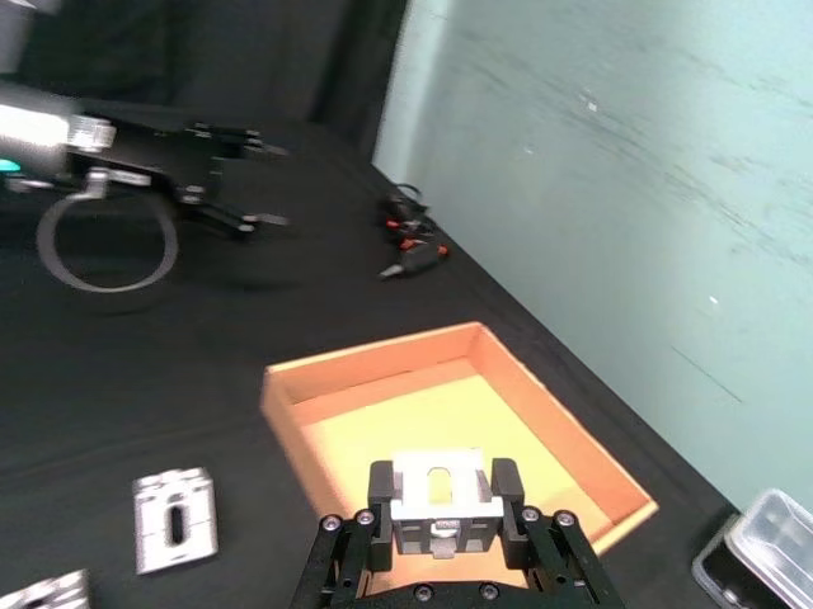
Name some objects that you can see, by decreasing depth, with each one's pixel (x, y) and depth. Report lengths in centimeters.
- orange open box: [335, 414]; 37.1 cm
- clear plastic container: [774, 538]; 33.4 cm

